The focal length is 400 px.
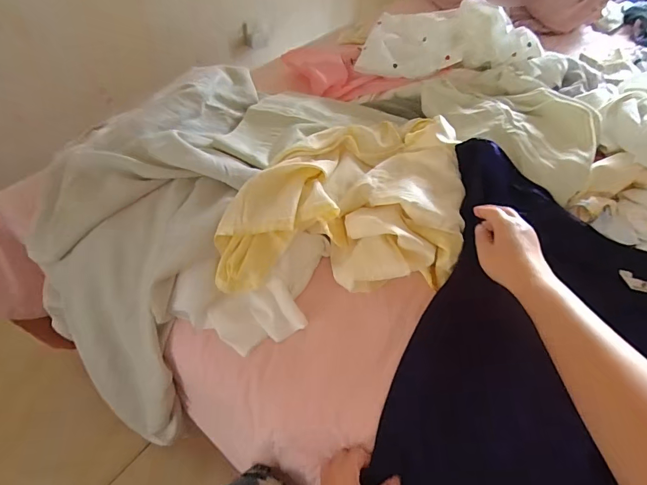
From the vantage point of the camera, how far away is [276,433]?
1.533 feet

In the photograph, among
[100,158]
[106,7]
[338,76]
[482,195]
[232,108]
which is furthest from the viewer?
[106,7]

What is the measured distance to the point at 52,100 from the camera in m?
0.84

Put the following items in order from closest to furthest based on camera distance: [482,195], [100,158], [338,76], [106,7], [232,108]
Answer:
[100,158] → [482,195] → [232,108] → [338,76] → [106,7]

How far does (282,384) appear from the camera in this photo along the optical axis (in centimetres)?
48.2

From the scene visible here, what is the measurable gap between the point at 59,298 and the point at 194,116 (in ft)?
0.95

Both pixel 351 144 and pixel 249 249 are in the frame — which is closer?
pixel 249 249

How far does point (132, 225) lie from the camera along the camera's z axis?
49.1cm

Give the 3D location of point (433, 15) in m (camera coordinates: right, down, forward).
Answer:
(0.191, -0.391, 0.679)

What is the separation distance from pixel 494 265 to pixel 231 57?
99.6cm

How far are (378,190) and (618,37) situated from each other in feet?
2.86

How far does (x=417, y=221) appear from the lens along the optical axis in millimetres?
508

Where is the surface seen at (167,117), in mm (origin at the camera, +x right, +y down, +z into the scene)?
(-203, -164, 543)

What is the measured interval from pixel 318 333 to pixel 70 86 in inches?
29.98

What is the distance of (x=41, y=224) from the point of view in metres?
0.49

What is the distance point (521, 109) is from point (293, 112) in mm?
348

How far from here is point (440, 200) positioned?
1.742ft

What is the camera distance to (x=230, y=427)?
0.53 meters

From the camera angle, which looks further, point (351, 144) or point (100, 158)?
point (351, 144)

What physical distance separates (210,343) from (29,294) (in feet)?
1.05

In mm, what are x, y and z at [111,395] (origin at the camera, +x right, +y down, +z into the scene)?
(-309, 224, 611)

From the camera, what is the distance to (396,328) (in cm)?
50.1

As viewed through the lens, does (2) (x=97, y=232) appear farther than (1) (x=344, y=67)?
No
